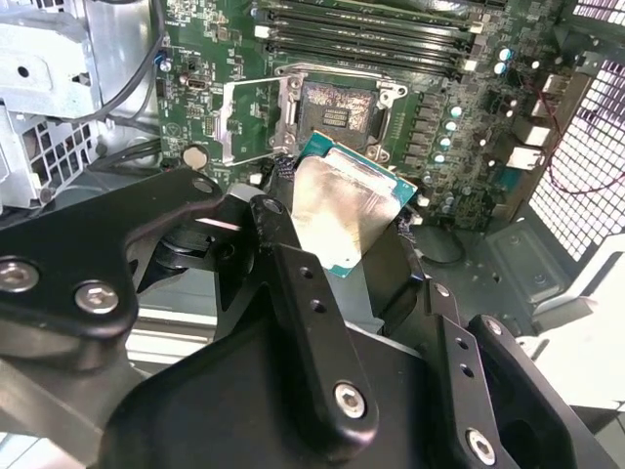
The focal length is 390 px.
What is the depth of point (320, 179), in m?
0.139
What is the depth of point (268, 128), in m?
0.319
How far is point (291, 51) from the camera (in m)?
0.283
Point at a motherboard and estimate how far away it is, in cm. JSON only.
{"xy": [415, 83], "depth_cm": 29.5}
